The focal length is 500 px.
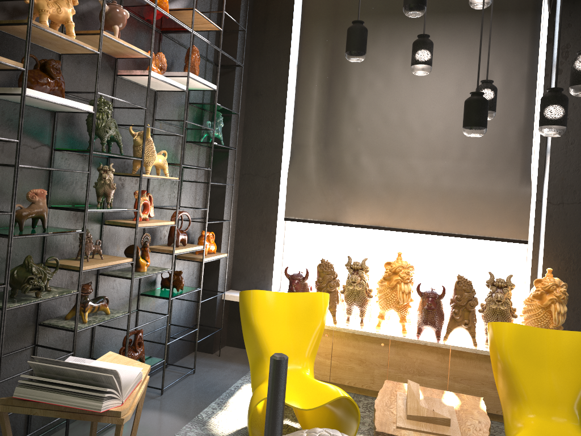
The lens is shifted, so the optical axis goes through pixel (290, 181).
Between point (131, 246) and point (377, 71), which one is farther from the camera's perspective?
point (377, 71)

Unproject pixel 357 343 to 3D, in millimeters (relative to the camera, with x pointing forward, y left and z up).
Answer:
(4029, -535, -1296)

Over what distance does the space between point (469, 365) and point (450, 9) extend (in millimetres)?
3020

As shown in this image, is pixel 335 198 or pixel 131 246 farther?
pixel 335 198

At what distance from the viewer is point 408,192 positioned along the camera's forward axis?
4.55 m

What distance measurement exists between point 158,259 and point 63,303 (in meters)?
1.04

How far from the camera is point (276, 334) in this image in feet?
11.3

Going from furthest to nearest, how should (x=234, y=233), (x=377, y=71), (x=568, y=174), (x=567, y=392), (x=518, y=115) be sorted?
(x=234, y=233)
(x=377, y=71)
(x=518, y=115)
(x=568, y=174)
(x=567, y=392)

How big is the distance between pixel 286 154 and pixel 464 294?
2178mm

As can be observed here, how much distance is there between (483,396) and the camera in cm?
373

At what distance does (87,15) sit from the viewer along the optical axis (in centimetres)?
310

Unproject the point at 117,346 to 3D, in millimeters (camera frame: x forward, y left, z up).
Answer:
(3623, 1247, -1190)

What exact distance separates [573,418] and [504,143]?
2248 mm

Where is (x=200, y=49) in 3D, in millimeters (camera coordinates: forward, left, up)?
(4477, 807, 1176)

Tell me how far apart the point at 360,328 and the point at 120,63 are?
107 inches

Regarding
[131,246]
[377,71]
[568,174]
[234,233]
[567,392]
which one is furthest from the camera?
[234,233]

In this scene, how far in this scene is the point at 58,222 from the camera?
9.80 feet

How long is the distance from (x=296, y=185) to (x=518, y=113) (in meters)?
2.08

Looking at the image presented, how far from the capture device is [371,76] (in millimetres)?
4691

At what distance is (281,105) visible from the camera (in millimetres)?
4955

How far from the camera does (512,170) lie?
4305 mm

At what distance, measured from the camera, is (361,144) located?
4691 mm
